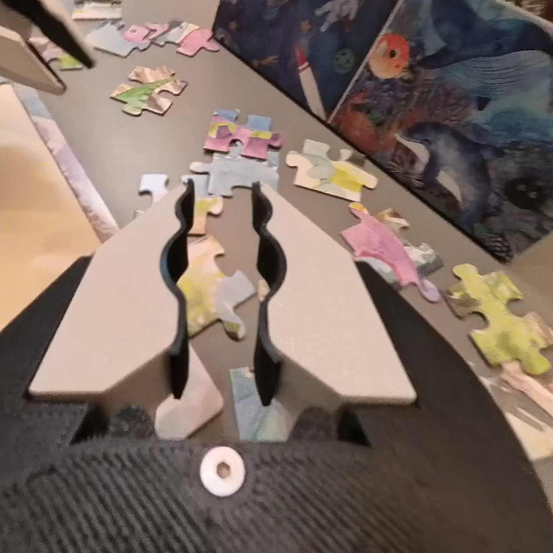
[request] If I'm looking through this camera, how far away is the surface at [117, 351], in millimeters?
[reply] 70
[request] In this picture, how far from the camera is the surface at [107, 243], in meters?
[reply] 0.093
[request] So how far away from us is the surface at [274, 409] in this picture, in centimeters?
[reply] 18.7
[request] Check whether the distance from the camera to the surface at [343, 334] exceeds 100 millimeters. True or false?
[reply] false
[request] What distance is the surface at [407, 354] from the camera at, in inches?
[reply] 3.1
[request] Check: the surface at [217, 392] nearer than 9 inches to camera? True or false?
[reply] true
